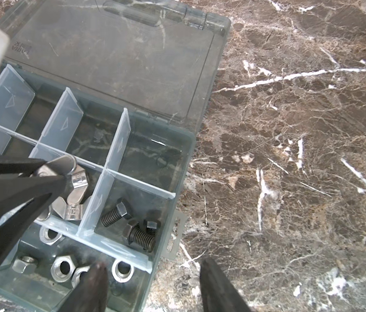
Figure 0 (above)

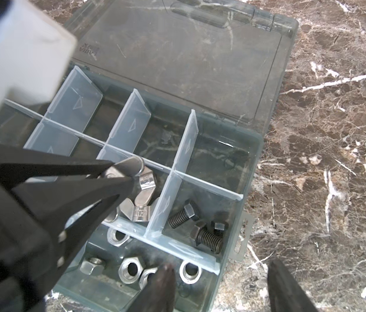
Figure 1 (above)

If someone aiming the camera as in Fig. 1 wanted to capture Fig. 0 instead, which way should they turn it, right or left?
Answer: right
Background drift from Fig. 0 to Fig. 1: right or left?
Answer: right
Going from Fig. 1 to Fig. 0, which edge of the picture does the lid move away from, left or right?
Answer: right
